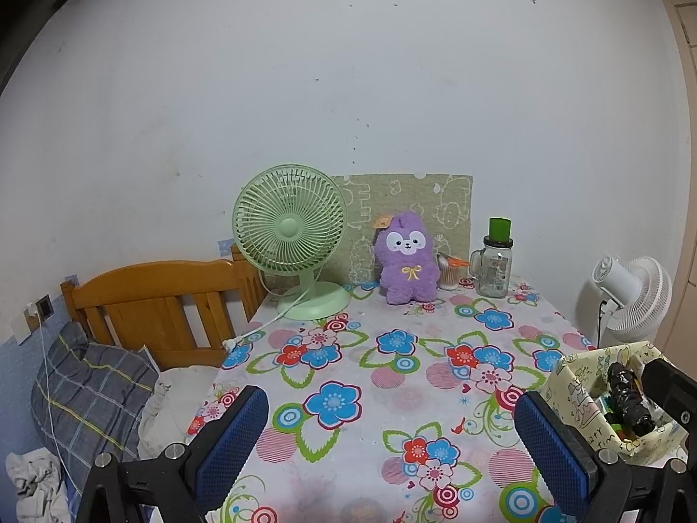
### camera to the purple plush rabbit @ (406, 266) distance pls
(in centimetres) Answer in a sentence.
In camera coordinates, the purple plush rabbit @ (406, 266) has a depth of 66.6 cm.

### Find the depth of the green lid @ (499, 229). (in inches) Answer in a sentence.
The estimated depth of the green lid @ (499, 229) from the camera is 25.2 in.

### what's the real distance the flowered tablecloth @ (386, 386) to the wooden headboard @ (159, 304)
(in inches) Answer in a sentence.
The Euclidean distance from the flowered tablecloth @ (386, 386) to the wooden headboard @ (159, 304) measures 30.8 in.

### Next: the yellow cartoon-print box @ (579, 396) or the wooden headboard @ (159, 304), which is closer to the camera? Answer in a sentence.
Of the yellow cartoon-print box @ (579, 396) and the wooden headboard @ (159, 304), nearest the camera position is the yellow cartoon-print box.

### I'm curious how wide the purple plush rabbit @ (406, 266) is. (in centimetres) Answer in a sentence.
Side to side, the width of the purple plush rabbit @ (406, 266) is about 12.6 cm.

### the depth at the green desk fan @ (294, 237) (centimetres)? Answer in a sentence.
Looking through the camera, the green desk fan @ (294, 237) is about 50.8 cm away.

